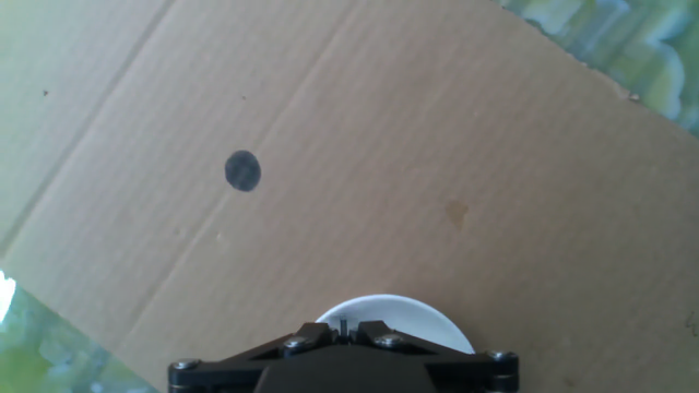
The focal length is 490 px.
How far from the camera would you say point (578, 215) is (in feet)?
0.87

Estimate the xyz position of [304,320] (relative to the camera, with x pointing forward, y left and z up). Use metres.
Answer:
(0.278, 0.027, -0.072)

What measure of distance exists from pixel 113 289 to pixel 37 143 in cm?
9.5

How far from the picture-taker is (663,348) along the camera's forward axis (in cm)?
26.2

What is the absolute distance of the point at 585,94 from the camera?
264 millimetres

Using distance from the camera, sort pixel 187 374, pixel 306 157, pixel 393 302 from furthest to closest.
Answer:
pixel 306 157
pixel 393 302
pixel 187 374

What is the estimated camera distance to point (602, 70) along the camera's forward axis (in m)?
0.27

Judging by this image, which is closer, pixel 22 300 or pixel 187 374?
pixel 187 374

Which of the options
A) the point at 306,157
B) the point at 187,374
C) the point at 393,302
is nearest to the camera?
the point at 187,374

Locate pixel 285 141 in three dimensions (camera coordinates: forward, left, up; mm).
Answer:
(277, 38, 28)

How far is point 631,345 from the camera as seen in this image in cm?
26.4

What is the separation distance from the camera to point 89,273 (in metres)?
0.29

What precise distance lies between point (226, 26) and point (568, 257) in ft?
0.74

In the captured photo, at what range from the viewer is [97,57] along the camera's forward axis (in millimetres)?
284

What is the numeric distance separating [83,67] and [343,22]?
0.15 meters

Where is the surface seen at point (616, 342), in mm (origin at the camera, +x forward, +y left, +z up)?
(264, -140, -80)

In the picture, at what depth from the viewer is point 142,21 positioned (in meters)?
0.28

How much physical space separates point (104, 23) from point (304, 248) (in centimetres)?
17.2

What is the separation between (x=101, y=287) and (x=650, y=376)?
0.31 m

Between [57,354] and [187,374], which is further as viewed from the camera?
[57,354]

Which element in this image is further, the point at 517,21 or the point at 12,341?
the point at 12,341

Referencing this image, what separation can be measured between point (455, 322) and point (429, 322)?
0.084 feet

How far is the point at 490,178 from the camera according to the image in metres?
0.27
